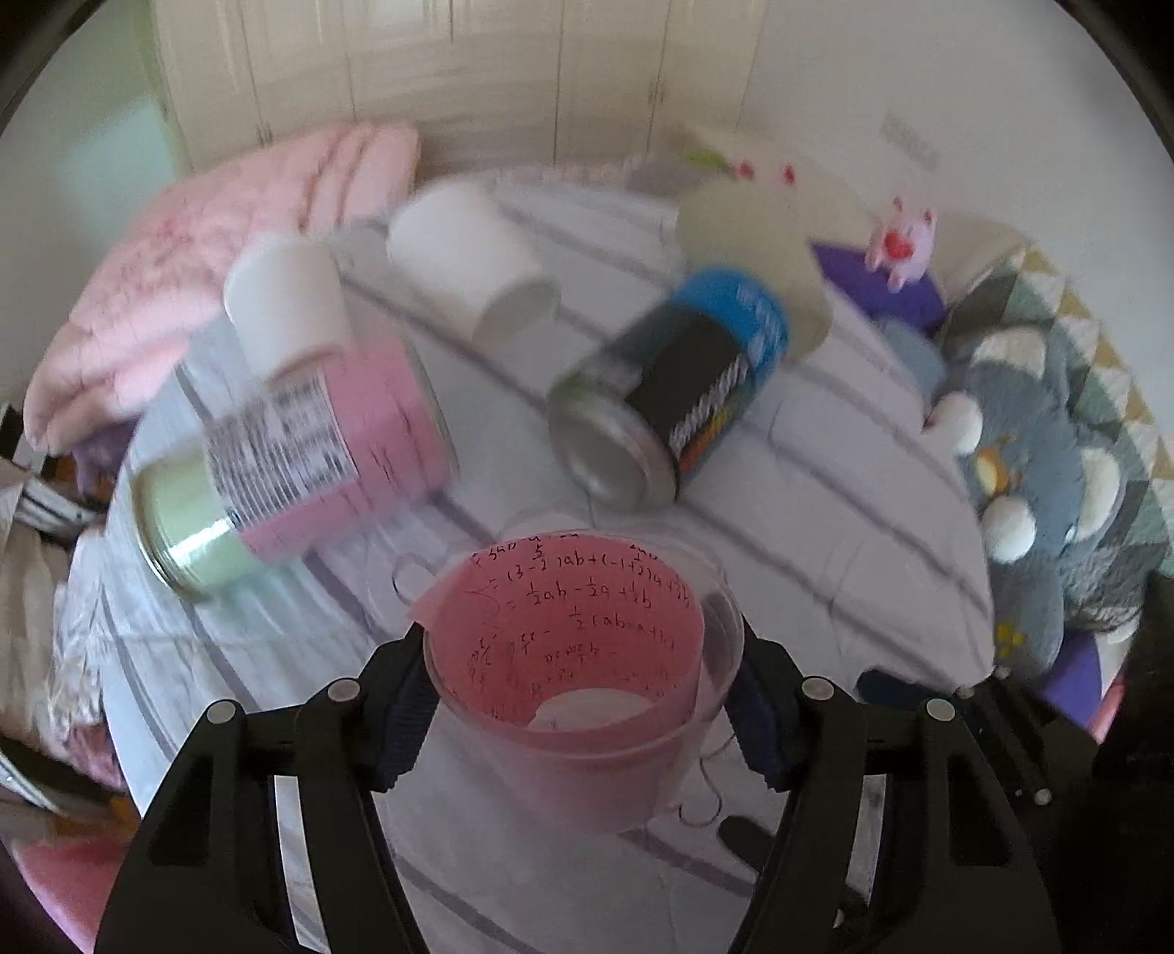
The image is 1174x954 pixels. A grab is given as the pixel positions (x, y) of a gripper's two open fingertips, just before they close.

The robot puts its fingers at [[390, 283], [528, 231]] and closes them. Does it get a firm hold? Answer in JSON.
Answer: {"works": true}

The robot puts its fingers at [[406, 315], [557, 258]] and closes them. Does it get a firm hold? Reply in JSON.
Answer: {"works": true}

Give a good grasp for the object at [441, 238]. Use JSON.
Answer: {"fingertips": [[401, 290], [533, 239]]}

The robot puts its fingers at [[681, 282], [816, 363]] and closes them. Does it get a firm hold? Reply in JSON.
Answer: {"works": false, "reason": "slips"}

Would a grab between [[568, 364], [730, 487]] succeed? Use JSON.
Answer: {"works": true}

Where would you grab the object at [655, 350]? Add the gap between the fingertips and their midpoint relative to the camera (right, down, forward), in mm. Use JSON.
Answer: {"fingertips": [[604, 332], [768, 440]], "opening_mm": 88, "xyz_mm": [47, -44, 190]}

